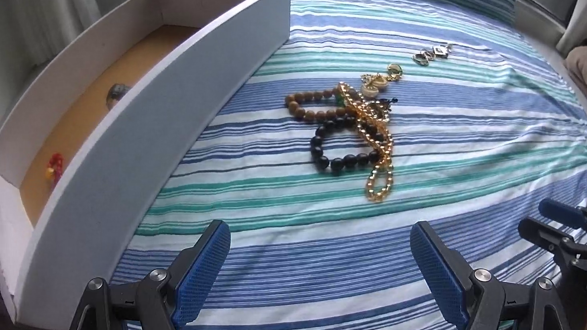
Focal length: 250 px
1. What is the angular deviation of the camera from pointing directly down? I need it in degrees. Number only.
31
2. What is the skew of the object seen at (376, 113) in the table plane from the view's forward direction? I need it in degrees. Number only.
7
